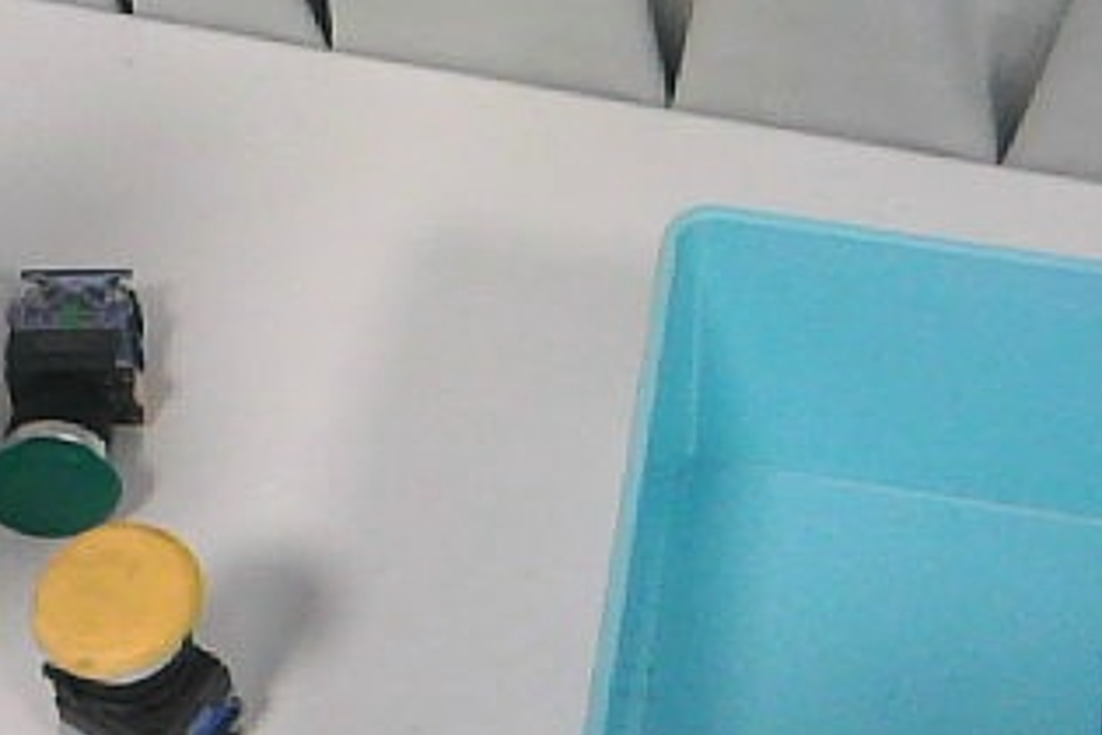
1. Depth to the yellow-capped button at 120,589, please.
15.4in
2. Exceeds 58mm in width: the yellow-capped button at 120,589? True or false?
false
